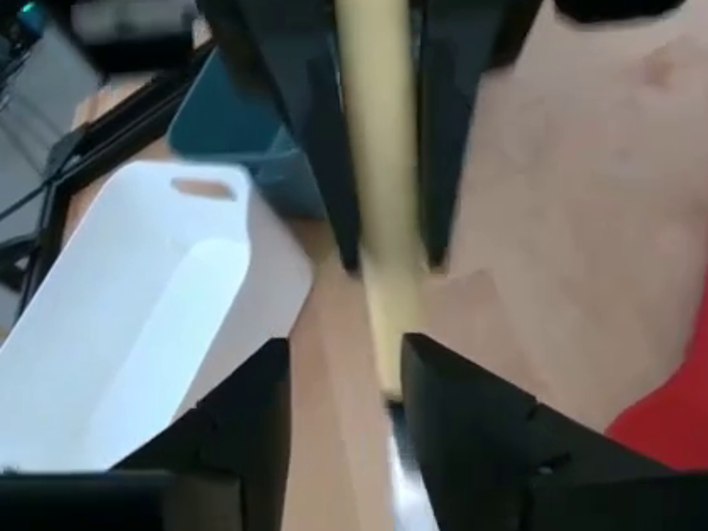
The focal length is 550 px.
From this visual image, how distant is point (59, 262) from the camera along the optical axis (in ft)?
1.092

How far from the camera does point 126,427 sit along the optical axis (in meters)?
0.330

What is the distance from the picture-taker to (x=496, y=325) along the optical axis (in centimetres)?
26.3

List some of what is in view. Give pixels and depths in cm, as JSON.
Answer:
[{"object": "cream handle", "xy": [374, 172], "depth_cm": 12.8}]

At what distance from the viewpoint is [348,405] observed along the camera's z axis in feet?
0.905

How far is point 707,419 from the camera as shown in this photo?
0.198 metres

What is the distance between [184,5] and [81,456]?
0.986 ft

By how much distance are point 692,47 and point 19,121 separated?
371.3cm

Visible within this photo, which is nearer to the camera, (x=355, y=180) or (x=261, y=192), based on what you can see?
(x=355, y=180)

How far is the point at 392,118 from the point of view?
0.409ft

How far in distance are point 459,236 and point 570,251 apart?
0.056m

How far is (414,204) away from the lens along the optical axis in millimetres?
132

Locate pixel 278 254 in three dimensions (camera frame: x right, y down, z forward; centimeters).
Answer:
(-4.3, -0.6, 30.1)

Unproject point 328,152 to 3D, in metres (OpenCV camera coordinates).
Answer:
(-0.006, -0.026, 0.125)

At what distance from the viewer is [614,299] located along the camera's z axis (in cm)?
24.4

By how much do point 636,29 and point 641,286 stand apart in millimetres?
157

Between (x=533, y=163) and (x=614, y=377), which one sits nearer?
(x=614, y=377)

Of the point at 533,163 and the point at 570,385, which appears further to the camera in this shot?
the point at 533,163
